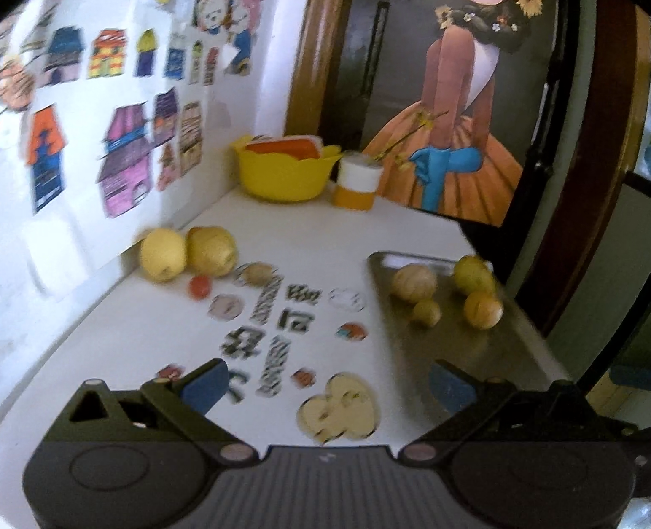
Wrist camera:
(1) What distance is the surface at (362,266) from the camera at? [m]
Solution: The camera is 0.422m from the surface at (362,266).
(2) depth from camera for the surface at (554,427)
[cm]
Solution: Around 5.4cm.
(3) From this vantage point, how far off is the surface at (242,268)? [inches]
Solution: It's about 14.5in away.
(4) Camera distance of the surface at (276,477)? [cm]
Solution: 4.9cm, roughly.
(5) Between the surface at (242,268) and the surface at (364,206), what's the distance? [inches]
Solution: roughly 12.1in
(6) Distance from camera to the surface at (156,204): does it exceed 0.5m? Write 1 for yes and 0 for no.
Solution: 0
